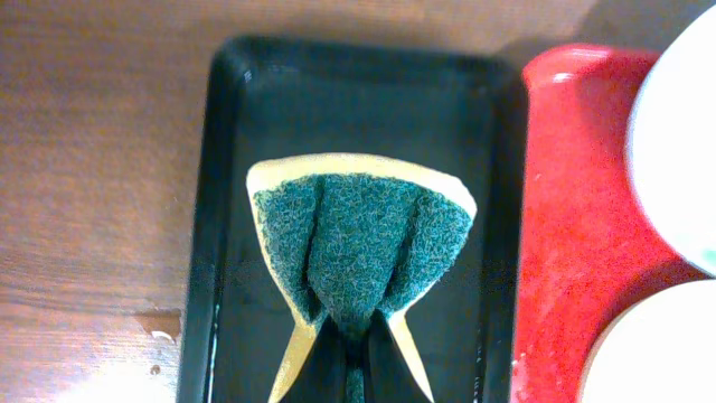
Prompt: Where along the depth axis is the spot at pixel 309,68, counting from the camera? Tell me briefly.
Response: Depth: 9.5 inches.

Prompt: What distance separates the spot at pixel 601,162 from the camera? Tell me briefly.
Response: 10.0 inches, roughly.

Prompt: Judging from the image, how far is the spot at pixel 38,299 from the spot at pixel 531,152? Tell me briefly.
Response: Roughly 13.8 inches in a straight line.

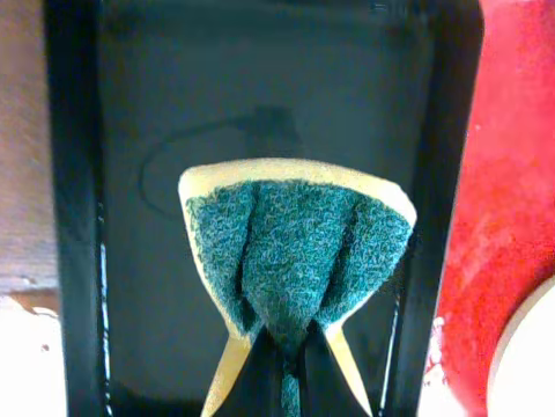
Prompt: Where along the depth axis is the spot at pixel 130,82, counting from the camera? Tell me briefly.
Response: Depth: 7.9 inches.

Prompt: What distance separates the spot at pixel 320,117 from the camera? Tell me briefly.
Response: 8.1 inches, roughly.

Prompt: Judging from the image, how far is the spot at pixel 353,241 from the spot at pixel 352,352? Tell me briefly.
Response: Roughly 7.0 inches in a straight line.

